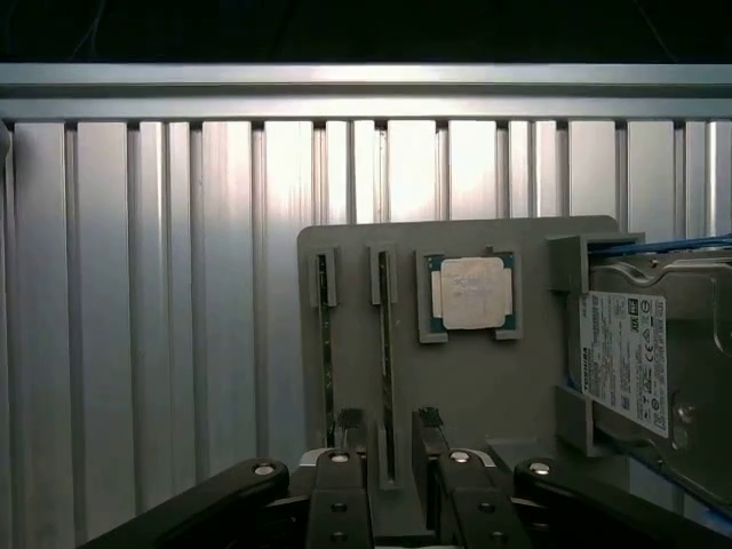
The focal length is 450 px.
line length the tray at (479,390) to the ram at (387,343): 0.07m
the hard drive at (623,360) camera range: 0.22m
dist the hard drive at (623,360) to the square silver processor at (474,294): 0.09m
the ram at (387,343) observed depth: 0.27m
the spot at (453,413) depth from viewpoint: 0.29m
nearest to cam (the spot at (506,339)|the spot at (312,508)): the spot at (312,508)
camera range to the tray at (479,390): 0.29m
